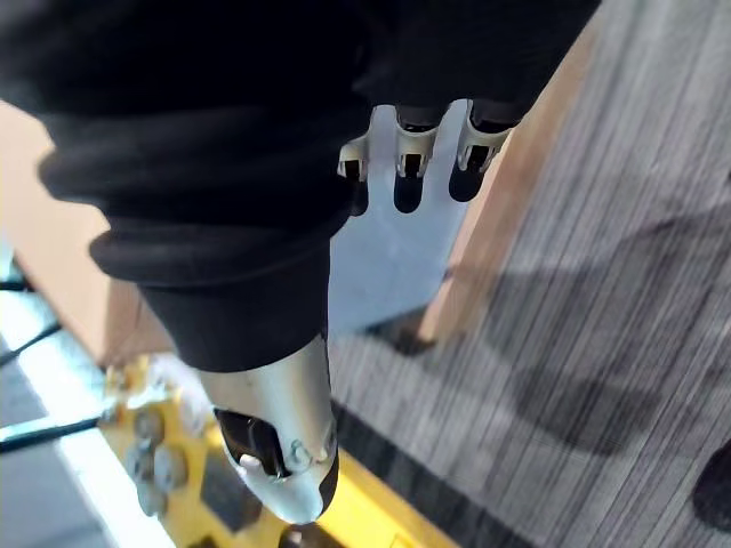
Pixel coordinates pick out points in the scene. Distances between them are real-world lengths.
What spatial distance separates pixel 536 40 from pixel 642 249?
0.583 metres

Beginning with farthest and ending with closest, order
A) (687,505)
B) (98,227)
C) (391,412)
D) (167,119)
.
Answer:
(391,412)
(687,505)
(98,227)
(167,119)

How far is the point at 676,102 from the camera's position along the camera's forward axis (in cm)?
48.3

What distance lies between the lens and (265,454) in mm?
65

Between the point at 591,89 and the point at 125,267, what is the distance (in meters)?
0.701

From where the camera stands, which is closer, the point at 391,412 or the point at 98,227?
the point at 98,227

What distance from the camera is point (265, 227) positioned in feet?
0.163

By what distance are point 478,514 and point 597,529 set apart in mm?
184

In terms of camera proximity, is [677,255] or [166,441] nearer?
[677,255]

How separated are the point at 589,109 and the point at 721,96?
156 mm

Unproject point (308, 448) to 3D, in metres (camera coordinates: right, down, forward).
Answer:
(-0.009, 0.031, 0.067)

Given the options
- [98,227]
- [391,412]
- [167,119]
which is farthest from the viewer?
[391,412]

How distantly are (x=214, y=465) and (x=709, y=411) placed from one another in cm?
75.8

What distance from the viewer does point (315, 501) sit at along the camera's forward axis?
0.075 meters

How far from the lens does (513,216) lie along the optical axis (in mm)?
592

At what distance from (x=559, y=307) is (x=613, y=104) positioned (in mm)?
318

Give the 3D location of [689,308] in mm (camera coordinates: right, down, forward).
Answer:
(457, 31, 474)

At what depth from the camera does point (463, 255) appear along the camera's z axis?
48.4 cm

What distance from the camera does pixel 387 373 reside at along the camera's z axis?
0.736 metres

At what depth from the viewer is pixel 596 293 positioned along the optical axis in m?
0.534

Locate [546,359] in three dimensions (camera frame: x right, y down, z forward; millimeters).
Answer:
(311, 119, 570)

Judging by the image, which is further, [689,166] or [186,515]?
[186,515]

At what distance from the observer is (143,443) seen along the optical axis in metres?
0.817
